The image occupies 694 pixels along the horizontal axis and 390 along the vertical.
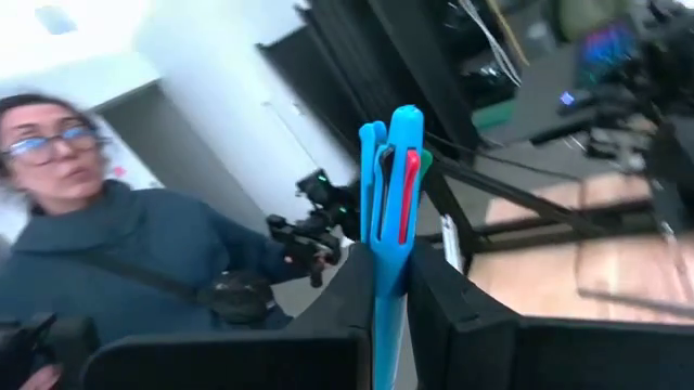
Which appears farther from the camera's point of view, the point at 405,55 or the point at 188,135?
the point at 188,135

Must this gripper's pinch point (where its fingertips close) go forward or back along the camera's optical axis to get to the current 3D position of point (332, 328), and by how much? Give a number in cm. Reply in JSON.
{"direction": "back", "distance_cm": 5.2}

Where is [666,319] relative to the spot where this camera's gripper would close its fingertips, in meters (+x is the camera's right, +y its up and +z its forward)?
(0.365, -0.130, 0.307)

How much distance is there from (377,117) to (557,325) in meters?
2.758

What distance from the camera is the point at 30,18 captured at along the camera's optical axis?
2.485m

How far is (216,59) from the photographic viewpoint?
2.903m

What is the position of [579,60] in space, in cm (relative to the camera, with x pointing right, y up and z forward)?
(63.0, 37.8, 96.7)

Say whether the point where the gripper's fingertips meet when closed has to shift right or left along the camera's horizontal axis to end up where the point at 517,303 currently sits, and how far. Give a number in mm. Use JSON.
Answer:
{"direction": "right", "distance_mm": 252}

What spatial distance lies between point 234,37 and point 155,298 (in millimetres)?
2726

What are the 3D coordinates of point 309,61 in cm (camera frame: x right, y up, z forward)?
(-36.0, 110.3, 286.6)

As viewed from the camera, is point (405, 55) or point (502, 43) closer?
point (405, 55)

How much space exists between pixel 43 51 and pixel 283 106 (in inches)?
68.18

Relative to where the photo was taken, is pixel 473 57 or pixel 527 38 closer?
pixel 527 38

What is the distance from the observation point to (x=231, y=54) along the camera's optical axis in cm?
287.4

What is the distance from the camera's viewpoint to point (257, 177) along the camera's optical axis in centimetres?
329.0

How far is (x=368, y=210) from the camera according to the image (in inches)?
3.84

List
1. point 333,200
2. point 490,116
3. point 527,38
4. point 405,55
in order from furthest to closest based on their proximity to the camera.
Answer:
point 490,116 → point 527,38 → point 405,55 → point 333,200

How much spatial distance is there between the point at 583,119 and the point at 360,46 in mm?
2034

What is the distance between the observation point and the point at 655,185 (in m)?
0.549

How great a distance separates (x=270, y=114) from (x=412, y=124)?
10.152 ft

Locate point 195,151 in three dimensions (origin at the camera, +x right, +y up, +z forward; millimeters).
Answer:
(-1449, 409, 3203)

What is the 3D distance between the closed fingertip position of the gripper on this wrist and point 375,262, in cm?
1.8

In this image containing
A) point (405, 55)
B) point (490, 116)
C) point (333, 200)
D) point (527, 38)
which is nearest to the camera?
point (333, 200)

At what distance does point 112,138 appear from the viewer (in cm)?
273.2

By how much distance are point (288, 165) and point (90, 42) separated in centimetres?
181.4

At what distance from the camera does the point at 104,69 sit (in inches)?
108.45

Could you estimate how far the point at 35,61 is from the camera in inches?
96.28
